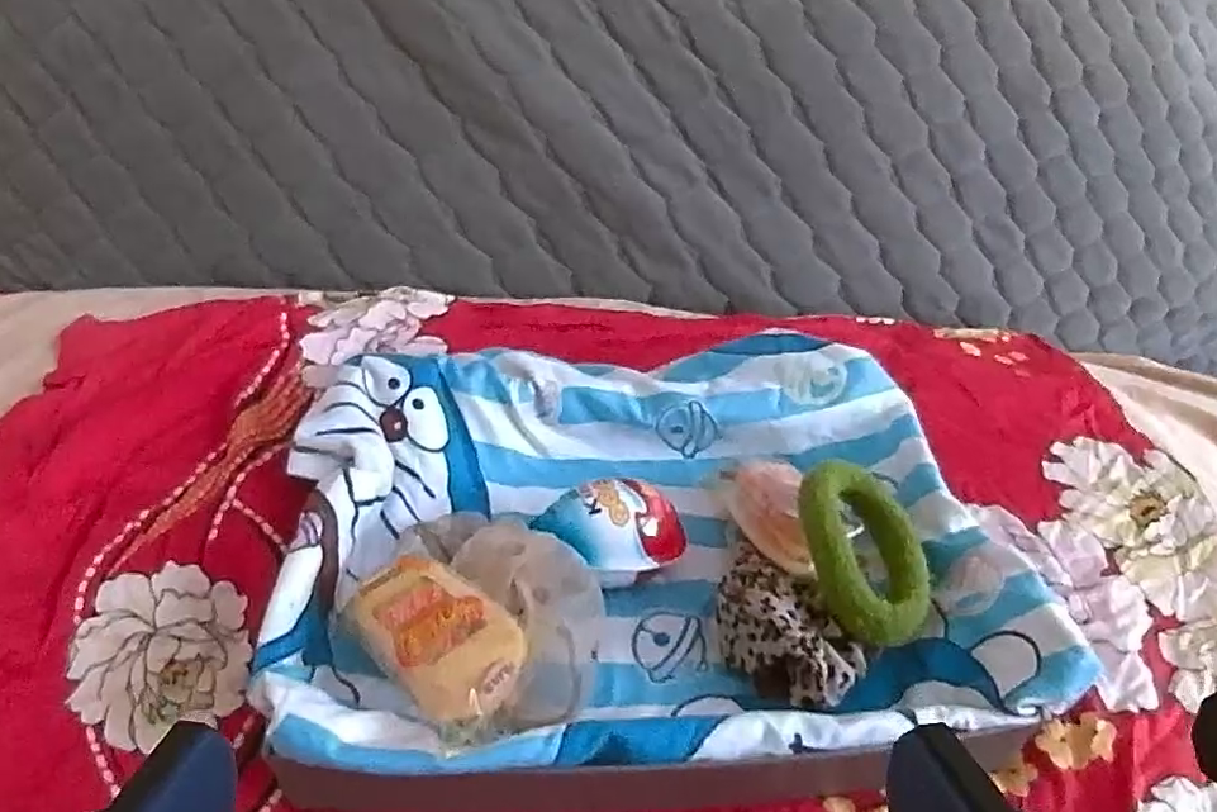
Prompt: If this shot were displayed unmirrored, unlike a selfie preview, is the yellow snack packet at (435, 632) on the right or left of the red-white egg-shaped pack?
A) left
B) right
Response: A)

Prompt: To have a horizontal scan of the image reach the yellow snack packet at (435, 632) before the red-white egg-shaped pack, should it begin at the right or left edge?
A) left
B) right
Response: A)

